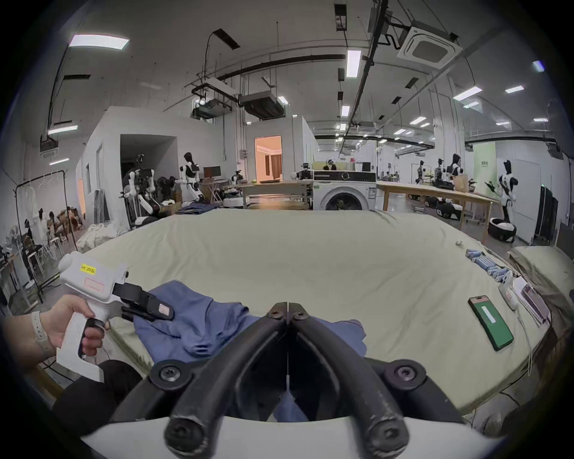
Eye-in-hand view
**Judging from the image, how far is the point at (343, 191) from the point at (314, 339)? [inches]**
Around 55.7 in.

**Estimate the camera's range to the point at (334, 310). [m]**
Around 0.295 m.

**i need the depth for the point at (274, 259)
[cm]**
Around 49.5 cm.

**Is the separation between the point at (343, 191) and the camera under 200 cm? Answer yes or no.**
Yes.

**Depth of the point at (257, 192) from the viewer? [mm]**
Around 1753 mm.

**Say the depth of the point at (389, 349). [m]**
Around 0.190 m.

